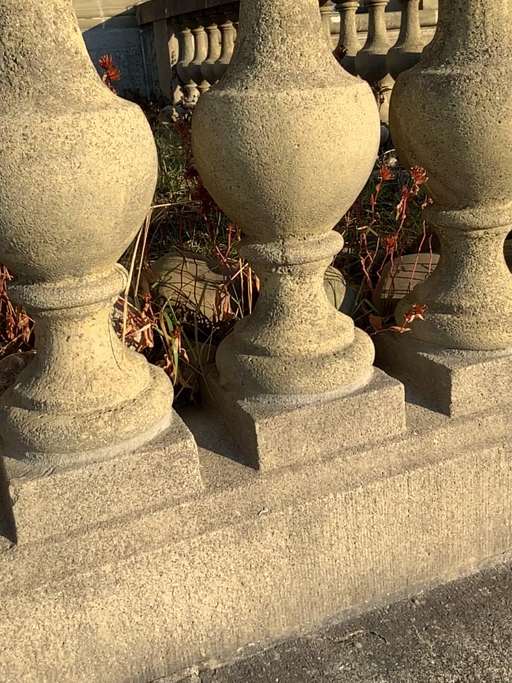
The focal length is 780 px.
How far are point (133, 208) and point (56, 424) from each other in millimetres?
228

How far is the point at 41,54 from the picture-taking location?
674mm

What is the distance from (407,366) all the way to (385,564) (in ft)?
0.80

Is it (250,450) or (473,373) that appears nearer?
(250,450)

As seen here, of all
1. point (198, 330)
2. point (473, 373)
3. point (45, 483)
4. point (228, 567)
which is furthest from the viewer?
point (198, 330)

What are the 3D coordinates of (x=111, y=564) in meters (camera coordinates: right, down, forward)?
(-0.14, 0.22, 0.79)

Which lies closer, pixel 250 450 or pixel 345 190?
pixel 345 190

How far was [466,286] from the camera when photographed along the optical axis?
96 cm

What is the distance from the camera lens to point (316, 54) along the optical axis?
771 mm

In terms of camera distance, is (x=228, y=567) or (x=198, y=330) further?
(x=198, y=330)

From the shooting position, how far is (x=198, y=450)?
870 mm

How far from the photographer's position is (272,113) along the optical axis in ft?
2.46

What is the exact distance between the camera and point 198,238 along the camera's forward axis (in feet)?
3.26

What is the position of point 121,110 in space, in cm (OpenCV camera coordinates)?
(-12, -22, 71)

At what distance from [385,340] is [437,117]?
299 millimetres

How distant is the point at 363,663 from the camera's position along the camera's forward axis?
33.9 inches

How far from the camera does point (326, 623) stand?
0.92 meters

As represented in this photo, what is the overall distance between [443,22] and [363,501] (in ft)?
1.86

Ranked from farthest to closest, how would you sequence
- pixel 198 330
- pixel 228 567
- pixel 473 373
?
pixel 198 330
pixel 473 373
pixel 228 567

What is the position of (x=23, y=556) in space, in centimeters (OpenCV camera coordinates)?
(-22, 21, 76)

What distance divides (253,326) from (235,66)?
285 millimetres

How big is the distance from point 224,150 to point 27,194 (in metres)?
0.21

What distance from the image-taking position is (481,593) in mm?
949
